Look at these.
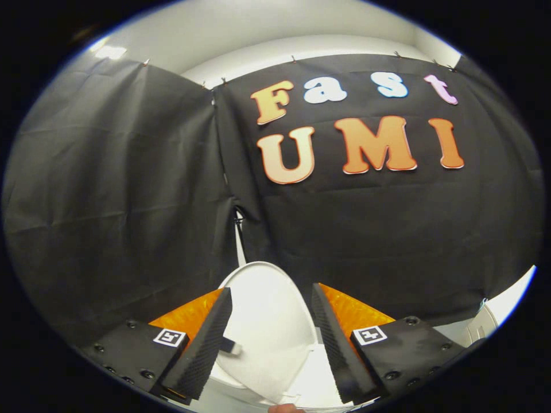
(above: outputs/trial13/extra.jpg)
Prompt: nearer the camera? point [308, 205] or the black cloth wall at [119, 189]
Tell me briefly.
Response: The closer one is the black cloth wall at [119, 189].

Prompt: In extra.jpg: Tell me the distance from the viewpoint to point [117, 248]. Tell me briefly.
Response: The camera is 0.508 metres from point [117, 248].

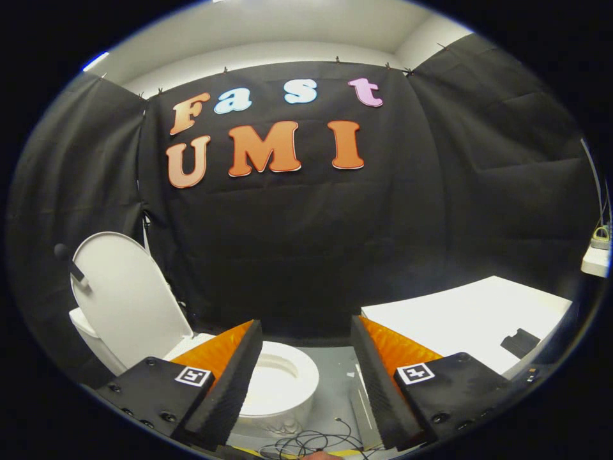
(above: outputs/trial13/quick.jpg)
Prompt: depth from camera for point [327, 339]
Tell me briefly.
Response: Depth: 1.150 metres.

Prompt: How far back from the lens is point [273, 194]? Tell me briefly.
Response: Close to 1.057 metres.

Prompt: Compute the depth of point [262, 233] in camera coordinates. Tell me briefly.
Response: That's 1.085 metres.

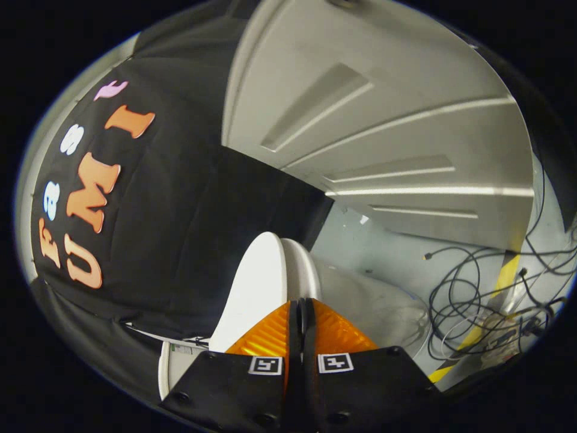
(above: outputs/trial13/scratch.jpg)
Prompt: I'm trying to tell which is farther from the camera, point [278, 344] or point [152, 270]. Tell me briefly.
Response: I think point [152, 270].

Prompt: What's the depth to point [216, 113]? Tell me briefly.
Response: About 0.812 metres.

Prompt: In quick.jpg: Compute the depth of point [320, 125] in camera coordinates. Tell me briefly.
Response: That's 1.002 metres.

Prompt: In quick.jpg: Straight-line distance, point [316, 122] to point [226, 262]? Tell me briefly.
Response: They're about 1.021 metres apart.

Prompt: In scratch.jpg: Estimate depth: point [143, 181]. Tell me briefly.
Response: Its depth is about 0.758 metres.

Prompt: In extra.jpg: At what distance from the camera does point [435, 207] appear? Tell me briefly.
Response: The camera is 0.693 metres from point [435, 207].

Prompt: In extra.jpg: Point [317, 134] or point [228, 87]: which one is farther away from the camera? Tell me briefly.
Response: Point [228, 87].

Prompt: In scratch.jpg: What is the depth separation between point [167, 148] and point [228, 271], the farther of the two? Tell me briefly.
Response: I'd say 0.289 metres.

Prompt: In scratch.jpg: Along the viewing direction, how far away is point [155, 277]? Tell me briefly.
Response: Approximately 0.890 metres.

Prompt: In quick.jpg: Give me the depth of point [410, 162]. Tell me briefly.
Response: Looks like 1.000 metres.

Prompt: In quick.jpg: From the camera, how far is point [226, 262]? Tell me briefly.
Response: It's roughly 1.124 metres from the lens.

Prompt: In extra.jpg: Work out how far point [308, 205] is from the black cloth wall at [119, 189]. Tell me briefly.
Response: Roughly 0.918 metres in a straight line.

